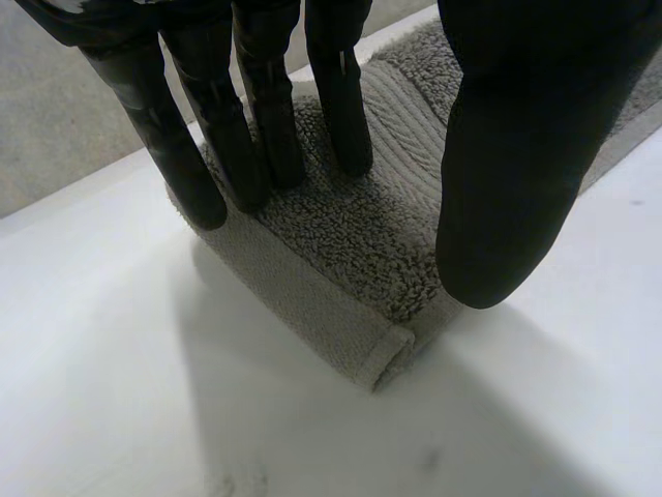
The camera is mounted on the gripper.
the point at (64,59) camera distance: 0.505 m
the point at (120,144) z distance from camera: 0.565 m
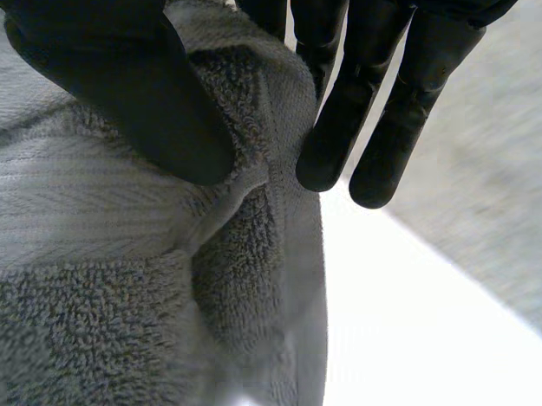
the point at (475,52) camera distance: 0.524 m
the point at (459,204) z distance from camera: 0.579 m
